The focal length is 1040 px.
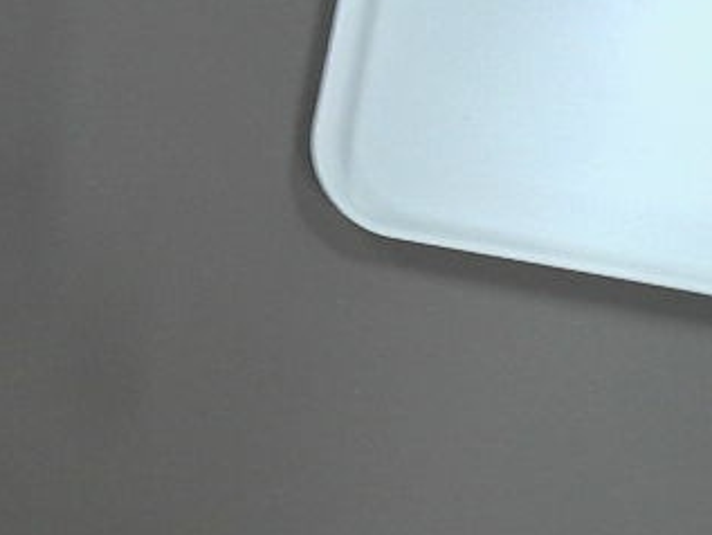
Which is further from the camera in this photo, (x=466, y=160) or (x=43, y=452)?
(x=466, y=160)

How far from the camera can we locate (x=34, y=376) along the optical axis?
35.2 cm

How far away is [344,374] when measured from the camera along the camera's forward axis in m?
0.361

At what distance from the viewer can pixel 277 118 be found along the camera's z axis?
37.2 centimetres

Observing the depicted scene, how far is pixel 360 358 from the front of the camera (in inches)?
14.25

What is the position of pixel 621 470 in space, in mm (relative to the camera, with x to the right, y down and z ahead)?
(93, 71, 364)

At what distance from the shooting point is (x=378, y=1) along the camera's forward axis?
1.247 ft

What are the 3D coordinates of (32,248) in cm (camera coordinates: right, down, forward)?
(-11.1, -0.6, 35.8)

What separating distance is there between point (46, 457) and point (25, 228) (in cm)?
7.8

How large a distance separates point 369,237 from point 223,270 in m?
0.052

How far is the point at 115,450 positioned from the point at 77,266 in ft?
0.211

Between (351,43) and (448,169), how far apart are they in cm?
5.7

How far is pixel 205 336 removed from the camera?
0.359m

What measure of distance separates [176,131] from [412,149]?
0.273 feet

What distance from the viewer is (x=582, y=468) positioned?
0.363 meters

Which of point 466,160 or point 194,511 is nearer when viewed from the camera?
point 194,511

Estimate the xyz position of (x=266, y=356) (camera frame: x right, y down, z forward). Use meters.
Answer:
(-0.031, 0.031, 0.359)

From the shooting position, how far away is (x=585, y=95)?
382 mm

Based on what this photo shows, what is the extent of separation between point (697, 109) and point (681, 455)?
0.413ft

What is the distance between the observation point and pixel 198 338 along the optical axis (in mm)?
358
